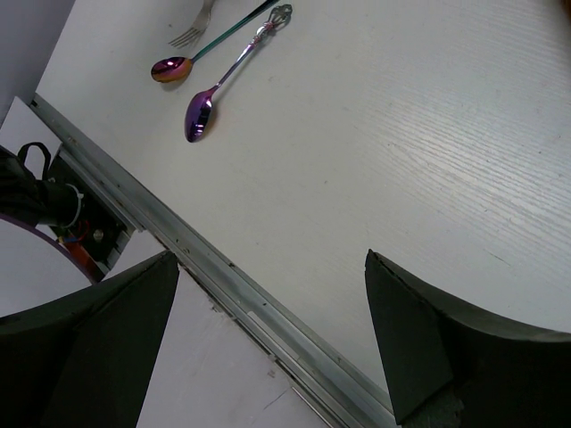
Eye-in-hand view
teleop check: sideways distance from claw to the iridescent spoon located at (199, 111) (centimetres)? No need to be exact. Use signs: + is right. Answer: -10
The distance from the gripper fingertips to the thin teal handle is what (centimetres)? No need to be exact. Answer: 39
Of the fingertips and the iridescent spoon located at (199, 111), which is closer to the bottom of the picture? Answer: the fingertips
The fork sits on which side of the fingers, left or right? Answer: left
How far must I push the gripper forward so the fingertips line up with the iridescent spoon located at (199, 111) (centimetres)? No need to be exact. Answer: 29
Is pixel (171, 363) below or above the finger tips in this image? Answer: below
